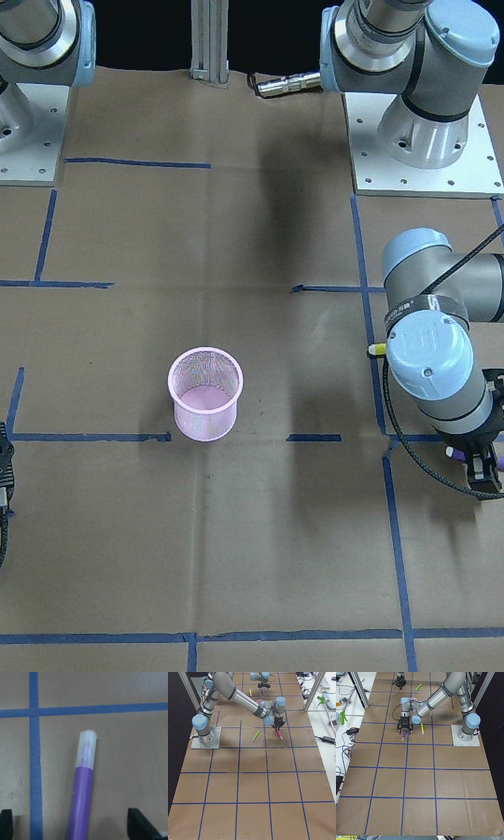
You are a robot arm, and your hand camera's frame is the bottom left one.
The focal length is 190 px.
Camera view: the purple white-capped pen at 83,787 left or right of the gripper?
right
